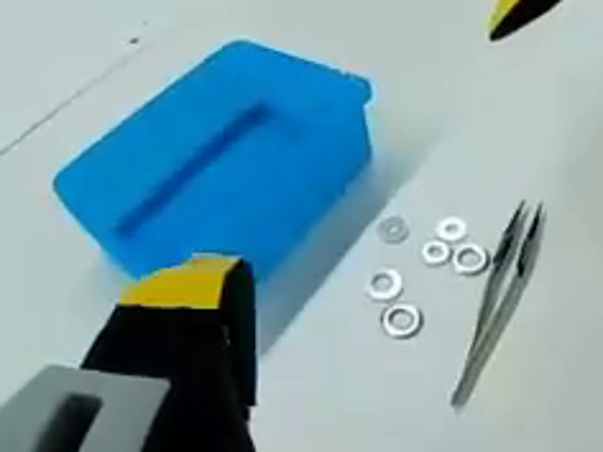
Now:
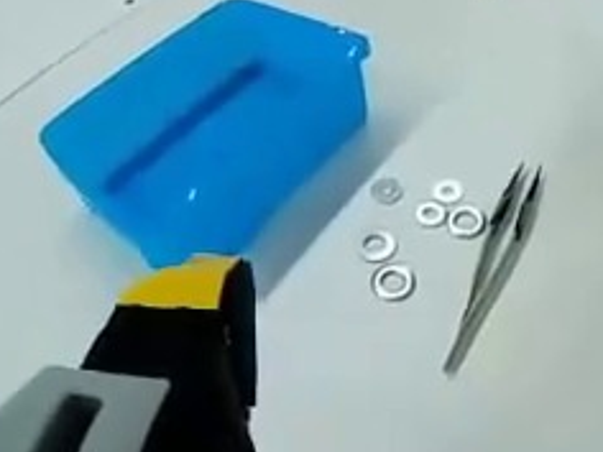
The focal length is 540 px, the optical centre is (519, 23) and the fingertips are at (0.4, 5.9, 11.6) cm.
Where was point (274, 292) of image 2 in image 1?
[287, 330]
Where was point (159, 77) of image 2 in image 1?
[167, 122]
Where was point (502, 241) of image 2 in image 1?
[505, 278]
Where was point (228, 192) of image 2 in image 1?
[237, 233]
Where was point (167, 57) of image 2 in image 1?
[174, 102]
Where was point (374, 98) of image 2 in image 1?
[378, 139]
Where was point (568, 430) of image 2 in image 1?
out of view
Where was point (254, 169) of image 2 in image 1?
[263, 215]
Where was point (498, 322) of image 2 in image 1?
[504, 356]
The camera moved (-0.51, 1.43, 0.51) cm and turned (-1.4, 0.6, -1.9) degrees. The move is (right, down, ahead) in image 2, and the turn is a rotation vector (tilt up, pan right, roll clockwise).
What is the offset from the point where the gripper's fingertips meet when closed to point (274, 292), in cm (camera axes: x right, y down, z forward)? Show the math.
Same point in image 1: (287, 330)
Lens distortion: too large to triangulate
Depth by eye ≈ 20.0 cm
Right of the camera ≈ -10.9 cm
Down from the camera ≈ 11.9 cm
From the fingertips = (right, down, depth) - fingertips = (-10.9, 11.9, 20.0) - (0.4, 5.9, 11.6) = (-11.3, 6.0, 8.4) cm
Between the fingers? no
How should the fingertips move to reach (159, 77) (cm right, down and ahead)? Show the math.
Same point in image 1: (167, 122)
Lens distortion: too large to triangulate
Depth by eye ≈ 26.8 cm
Right of the camera ≈ -21.4 cm
Down from the camera ≈ 3.2 cm
From the fingertips = (right, down, depth) - fingertips = (-21.4, 3.2, 26.8) - (0.4, 5.9, 11.6) = (-21.8, -2.7, 15.2) cm
Between the fingers? no
